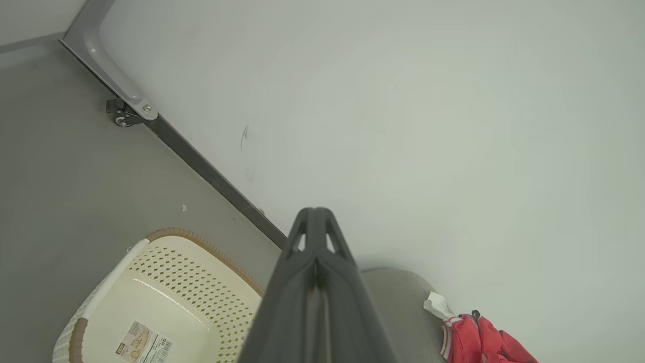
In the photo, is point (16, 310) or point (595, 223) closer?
point (16, 310)

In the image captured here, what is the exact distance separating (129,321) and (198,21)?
518mm

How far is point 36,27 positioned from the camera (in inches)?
14.97

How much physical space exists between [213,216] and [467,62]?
62.0 cm

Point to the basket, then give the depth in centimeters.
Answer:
(122, 299), 44.2 centimeters

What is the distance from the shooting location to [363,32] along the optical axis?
47.9cm

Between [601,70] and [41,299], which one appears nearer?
[41,299]

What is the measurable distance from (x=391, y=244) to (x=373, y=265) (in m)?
0.103

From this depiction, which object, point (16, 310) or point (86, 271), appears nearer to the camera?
point (16, 310)

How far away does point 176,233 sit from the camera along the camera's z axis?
419mm

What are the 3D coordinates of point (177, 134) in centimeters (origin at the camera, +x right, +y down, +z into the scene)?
(-32.7, -10.7, 63.7)

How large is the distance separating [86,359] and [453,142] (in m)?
0.712

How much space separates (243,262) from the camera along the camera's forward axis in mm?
688

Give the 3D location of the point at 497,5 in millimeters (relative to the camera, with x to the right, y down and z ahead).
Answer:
(279, -280, 431)

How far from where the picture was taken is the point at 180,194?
623 mm

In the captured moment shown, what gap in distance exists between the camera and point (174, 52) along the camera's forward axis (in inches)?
20.77

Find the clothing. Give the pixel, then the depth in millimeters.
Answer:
[494, 358], 535 millimeters

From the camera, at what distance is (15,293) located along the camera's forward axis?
341 mm

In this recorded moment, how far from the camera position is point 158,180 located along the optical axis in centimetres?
59.1
